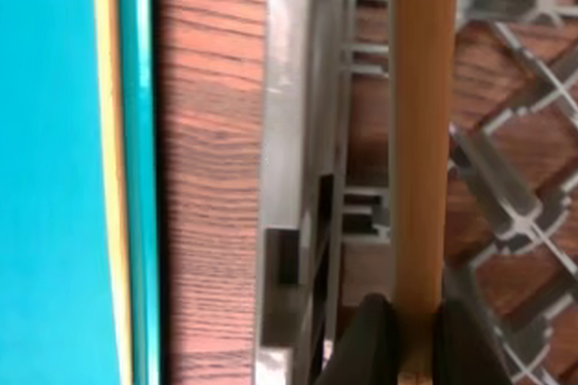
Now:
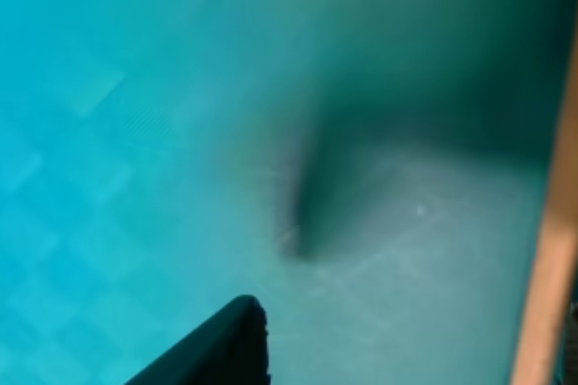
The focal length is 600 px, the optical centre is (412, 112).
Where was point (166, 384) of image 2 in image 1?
on the gripper
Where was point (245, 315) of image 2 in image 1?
on the gripper
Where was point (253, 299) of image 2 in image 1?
on the gripper
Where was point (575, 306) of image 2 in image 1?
on the gripper
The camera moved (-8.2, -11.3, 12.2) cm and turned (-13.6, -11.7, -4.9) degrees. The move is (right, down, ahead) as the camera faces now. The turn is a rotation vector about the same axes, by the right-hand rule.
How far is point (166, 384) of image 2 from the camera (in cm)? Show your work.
Same point in image 1: it moves with the camera, so can't triangulate
Estimated depth ≈ 6.5 cm
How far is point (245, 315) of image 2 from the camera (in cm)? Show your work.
Same point in image 1: it moves with the camera, so can't triangulate
Estimated depth ≈ 8.6 cm
